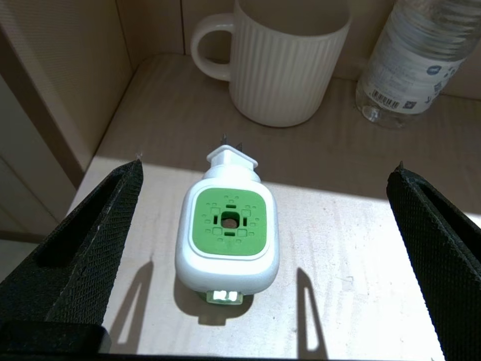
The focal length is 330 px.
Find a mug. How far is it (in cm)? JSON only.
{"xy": [286, 64], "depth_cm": 24.4}
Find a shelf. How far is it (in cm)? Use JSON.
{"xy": [343, 240], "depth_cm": 25.0}
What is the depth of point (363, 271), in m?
0.24
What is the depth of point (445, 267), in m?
0.09
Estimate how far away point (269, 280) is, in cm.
15.5
